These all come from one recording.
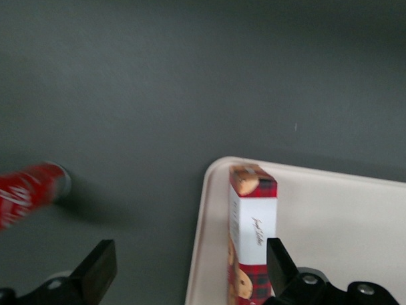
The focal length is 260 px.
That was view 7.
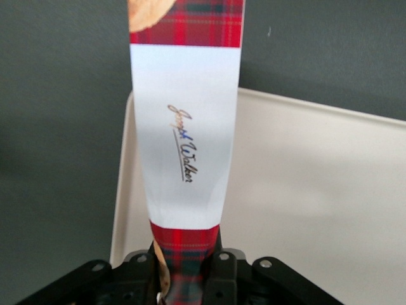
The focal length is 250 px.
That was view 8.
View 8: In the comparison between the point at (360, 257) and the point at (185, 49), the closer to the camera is the point at (185, 49).
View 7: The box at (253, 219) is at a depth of 25 centimeters.
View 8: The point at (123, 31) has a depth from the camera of 22 centimeters.
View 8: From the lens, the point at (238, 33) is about 8 centimeters away.
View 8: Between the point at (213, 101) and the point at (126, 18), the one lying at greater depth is the point at (126, 18).
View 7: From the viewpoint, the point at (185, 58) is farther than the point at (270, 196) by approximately 10 centimeters.
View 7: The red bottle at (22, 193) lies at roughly 26 centimeters from the camera.
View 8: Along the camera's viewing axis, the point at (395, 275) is 28 centimeters out.
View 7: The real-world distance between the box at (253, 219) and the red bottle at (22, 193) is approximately 23 centimeters.
